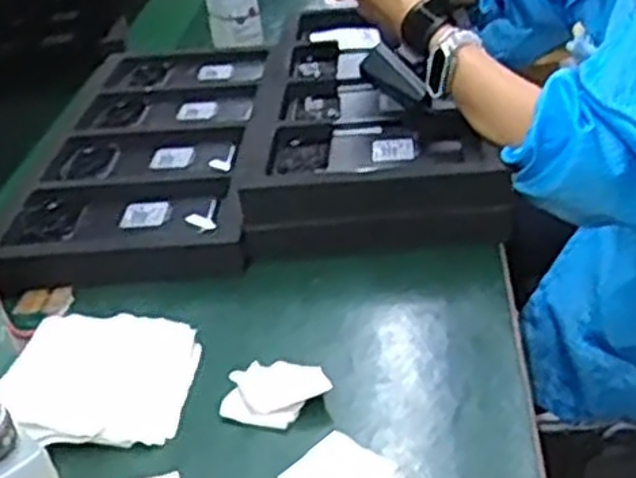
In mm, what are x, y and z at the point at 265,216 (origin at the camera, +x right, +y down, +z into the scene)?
(-41, -17, 734)

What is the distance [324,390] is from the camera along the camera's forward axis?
0.581 m

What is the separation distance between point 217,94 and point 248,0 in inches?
7.71

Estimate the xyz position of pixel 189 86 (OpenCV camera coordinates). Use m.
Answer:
(-0.140, -0.167, 1.037)

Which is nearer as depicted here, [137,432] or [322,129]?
[137,432]

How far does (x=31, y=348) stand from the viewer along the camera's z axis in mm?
631

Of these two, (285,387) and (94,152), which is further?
(94,152)

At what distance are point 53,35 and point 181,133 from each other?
417mm

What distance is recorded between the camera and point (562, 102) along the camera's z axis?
0.685 m

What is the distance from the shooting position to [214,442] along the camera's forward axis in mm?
569

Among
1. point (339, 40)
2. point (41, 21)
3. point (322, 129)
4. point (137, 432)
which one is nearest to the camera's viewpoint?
point (137, 432)

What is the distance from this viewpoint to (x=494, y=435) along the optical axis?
53.8 centimetres

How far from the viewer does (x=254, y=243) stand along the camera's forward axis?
2.447 feet

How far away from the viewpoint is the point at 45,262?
738mm

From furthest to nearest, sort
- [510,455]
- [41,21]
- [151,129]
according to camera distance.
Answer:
[41,21]
[151,129]
[510,455]

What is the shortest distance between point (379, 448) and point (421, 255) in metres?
0.211

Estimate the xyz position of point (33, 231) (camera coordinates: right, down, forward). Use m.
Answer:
(-0.236, -0.005, 0.790)

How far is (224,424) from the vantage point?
0.580 meters

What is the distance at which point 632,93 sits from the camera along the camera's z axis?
66.4cm

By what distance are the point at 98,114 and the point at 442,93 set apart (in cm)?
38.8

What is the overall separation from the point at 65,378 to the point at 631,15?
0.491 meters

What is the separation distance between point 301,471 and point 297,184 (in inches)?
10.68

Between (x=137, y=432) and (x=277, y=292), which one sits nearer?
(x=137, y=432)
